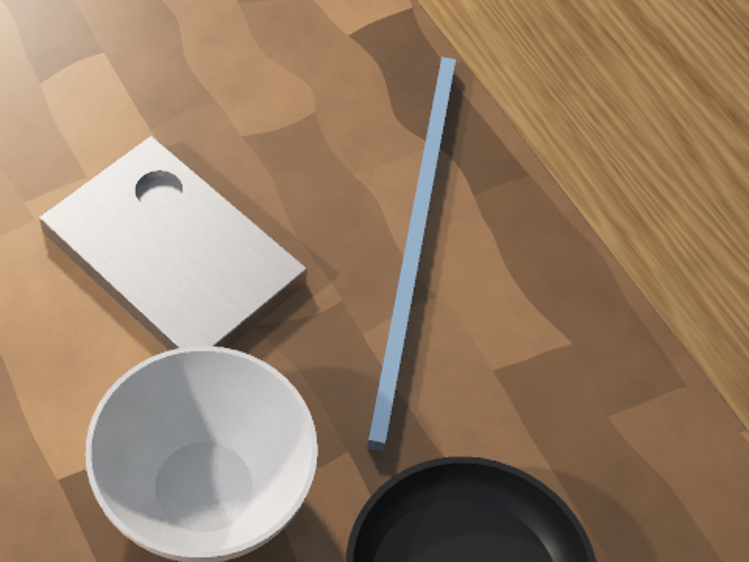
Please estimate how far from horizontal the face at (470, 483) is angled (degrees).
56

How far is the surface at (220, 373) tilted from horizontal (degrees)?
68

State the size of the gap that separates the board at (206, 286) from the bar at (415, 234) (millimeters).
48

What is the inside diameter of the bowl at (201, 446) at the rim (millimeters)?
100

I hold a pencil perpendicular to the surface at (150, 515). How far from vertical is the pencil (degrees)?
44

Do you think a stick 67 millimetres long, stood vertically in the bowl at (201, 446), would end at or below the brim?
No.

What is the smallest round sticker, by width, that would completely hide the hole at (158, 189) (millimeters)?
26

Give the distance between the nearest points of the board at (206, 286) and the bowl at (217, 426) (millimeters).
19

